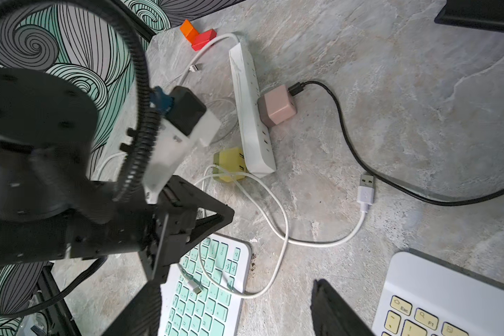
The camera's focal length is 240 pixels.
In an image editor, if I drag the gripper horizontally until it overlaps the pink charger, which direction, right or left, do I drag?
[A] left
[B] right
B

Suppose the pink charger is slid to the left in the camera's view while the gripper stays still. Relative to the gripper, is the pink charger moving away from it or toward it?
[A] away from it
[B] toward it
B

